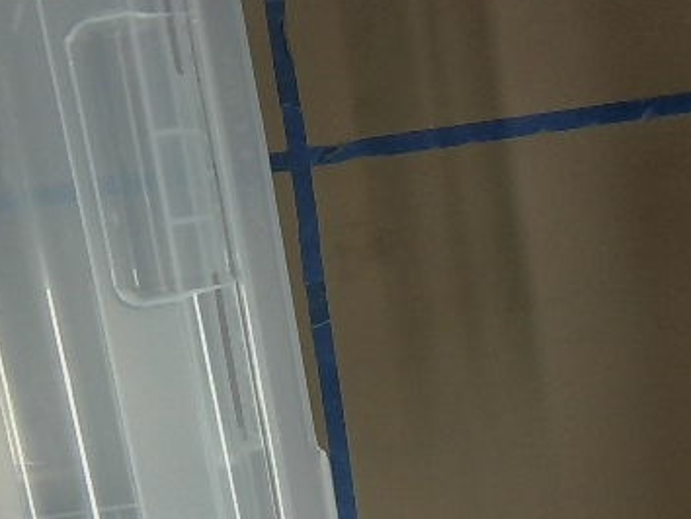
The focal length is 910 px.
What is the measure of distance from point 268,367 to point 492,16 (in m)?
0.237

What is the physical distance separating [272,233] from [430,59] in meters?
0.190

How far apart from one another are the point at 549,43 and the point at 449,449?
0.212m

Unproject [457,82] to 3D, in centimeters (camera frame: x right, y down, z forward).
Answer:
(5.5, -8.7, 46.1)

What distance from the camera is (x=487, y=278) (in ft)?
1.539

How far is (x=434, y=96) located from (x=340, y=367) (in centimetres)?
14.5

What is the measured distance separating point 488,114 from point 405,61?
4.9cm

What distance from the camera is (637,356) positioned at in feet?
1.562

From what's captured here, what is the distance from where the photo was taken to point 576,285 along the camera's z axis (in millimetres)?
472

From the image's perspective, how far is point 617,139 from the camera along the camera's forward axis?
0.467 meters

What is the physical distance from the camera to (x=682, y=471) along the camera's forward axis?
18.98 inches

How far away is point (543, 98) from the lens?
46.4cm

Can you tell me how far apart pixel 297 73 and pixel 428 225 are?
0.100 m

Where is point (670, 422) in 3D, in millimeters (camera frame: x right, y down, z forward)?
(172, 86, 480)

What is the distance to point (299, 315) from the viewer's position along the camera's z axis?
18.35 inches

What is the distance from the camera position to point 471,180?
1.525ft

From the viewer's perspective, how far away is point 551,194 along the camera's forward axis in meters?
0.467

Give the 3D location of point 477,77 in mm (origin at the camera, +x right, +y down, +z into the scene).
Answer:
(65, -90, 461)
